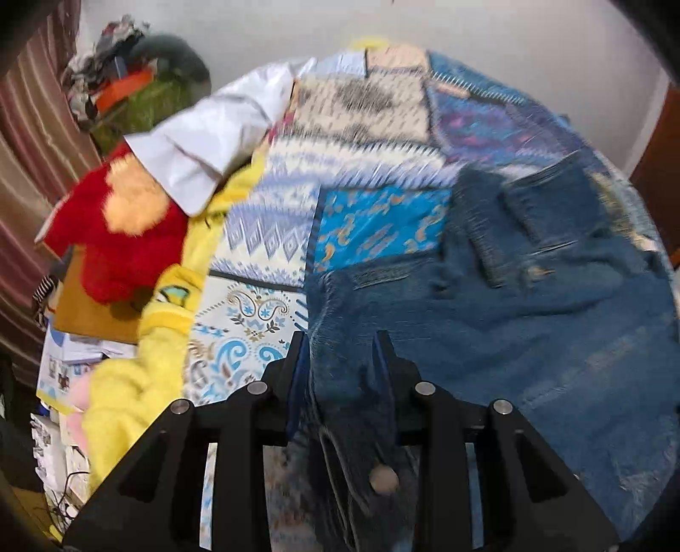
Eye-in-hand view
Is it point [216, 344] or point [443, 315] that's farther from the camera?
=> point [443, 315]
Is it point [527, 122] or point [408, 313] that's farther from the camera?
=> point [527, 122]
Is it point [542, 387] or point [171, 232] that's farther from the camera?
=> point [171, 232]
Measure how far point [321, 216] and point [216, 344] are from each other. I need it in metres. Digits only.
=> 0.146
